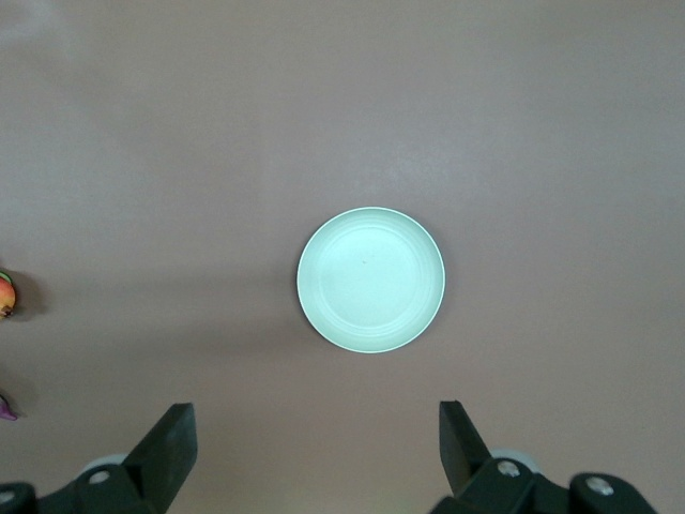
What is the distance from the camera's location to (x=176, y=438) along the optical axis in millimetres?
131

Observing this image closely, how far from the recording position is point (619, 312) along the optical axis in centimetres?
66.0

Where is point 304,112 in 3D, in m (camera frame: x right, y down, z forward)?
(-0.061, -0.219, 0.620)

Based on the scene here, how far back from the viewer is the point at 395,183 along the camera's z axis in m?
0.634

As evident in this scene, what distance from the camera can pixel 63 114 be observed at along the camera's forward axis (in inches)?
24.26

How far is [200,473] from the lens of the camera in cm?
68.5

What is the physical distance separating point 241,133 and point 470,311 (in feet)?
1.473

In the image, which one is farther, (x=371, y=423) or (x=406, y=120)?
(x=371, y=423)

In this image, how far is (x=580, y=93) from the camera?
0.621m

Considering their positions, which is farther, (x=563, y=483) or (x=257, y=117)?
(x=563, y=483)

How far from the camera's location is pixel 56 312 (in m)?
0.651

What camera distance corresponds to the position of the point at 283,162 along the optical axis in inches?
24.74

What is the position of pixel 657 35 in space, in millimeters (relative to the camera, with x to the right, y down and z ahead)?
(465, -331, 612)

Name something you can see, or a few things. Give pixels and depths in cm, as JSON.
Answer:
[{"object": "green plate", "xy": [370, 280], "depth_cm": 64.4}]

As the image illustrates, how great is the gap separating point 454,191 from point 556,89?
214 millimetres

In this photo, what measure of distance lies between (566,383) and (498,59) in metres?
0.524

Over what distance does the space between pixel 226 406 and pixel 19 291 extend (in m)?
0.372
